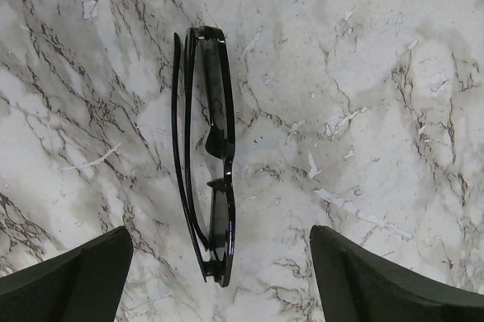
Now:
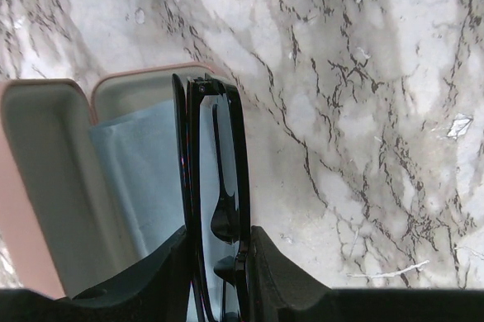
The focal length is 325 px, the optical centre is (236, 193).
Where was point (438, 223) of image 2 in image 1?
[112, 105]
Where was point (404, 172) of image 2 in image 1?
[62, 59]
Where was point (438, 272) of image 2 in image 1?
[133, 153]
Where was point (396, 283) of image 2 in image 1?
[104, 170]
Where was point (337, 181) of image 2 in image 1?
[6, 75]
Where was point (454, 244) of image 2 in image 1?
[135, 123]
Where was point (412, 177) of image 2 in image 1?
[71, 62]
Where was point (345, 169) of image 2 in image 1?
[9, 62]
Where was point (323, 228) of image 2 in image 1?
[15, 125]
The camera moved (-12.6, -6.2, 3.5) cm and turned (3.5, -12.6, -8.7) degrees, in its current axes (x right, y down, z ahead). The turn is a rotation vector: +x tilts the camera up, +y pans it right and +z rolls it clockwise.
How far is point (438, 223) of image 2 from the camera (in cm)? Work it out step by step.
Same point in image 1: (112, 105)
Lens distortion: small
Without the rotation = (112, 105) rotated by (-3.5, 12.6, 8.7) degrees = (202, 119)
Parallax in x = 202 - 438 = -236 px
Pixels from centre = 202 - 236 = -34 px
Depth = (focal length * move right - pixels from centre * move ahead) / parallax = (325 * (-12.6) - (-34) * 3.5) / (-236) = (-4095 - (-119)) / (-236) = -3976 / (-236) = 16.8 cm
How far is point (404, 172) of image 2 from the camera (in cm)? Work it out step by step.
Same point in image 1: (62, 59)
Lens distortion: small
Without the rotation = (62, 59) rotated by (-3.5, 12.6, 8.7) degrees = (166, 74)
Parallax in x = 166 - 404 = -238 px
Pixels from centre = 166 - 236 = -70 px
Depth = (focal length * move right - pixels from centre * move ahead) / parallax = (325 * (-12.6) - (-70) * 3.5) / (-238) = (-4095 - (-245)) / (-238) = -3850 / (-238) = 16.2 cm
